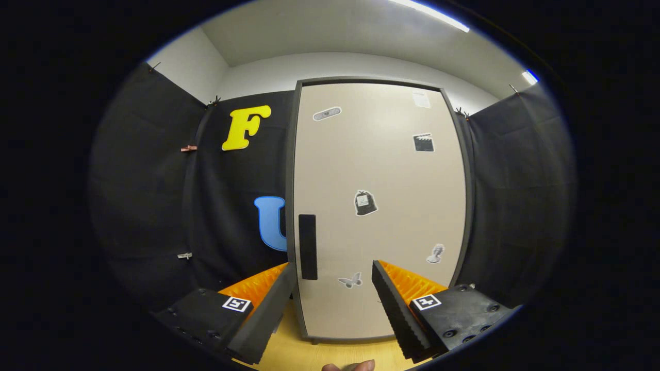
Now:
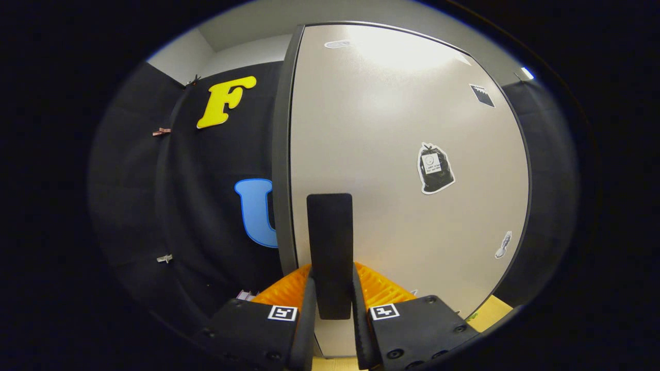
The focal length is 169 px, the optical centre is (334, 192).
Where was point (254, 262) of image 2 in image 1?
[265, 262]
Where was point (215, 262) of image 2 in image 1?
[231, 261]
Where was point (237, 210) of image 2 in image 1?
[255, 220]
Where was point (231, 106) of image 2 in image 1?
[250, 133]
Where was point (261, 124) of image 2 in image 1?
[276, 151]
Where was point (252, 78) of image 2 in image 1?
[267, 108]
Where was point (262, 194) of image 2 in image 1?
[276, 209]
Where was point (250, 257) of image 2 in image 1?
[262, 258]
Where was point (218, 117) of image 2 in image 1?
[240, 142]
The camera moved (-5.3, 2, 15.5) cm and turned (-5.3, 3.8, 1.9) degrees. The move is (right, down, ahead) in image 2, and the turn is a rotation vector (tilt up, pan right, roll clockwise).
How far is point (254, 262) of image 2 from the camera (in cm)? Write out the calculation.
Same point in image 1: (265, 262)
Lens distortion: too large to triangulate
Depth by eye ≈ 58.6 cm
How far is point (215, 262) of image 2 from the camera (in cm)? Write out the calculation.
Same point in image 1: (231, 261)
Lens distortion: too large to triangulate
Depth by eye ≈ 55.5 cm
